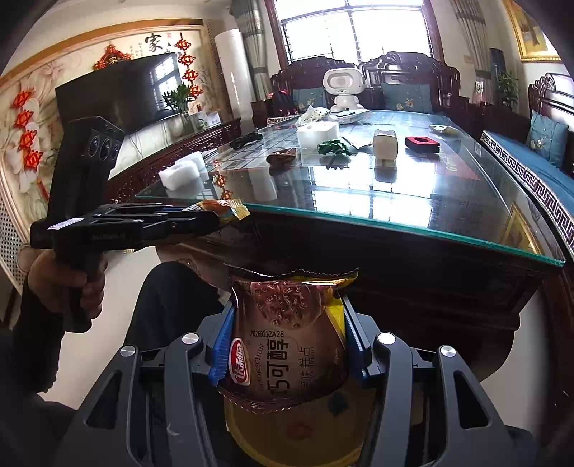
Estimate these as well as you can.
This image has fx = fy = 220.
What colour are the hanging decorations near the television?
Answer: The hanging decorations are red.
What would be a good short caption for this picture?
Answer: Gripper holding a shiny snack packet
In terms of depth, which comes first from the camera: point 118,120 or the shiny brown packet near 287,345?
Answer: the shiny brown packet near 287,345
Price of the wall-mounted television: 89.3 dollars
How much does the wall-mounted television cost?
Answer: The television costs 89.3 dollars.
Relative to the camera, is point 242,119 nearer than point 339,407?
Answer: nope
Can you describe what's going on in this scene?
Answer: A gripper in the foreground holds a shiny brown packet beside a dark glass-topped table with small items scattered on it. On the left, a hand holds a black device that reaches toward another packet near the table's edge. Behind them are carved wooden seats, a bright window and a television with red decorations around it.
